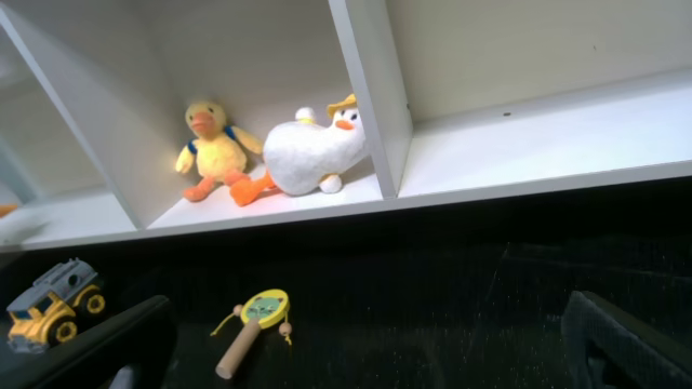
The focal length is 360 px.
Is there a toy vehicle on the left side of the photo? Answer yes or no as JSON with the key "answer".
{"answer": "yes"}

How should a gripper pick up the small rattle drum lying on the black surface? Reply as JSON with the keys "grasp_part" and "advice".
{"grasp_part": "handle", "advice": "Close gently across the handle and keep clear of the beads on strings."}

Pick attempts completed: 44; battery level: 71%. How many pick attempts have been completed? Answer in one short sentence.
44 pick attempts have been completed.

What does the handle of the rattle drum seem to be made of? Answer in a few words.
Light-coloured wood

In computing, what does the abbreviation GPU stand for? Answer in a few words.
Graphics processing unit

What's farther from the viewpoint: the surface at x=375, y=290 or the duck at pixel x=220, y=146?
duck at pixel x=220, y=146

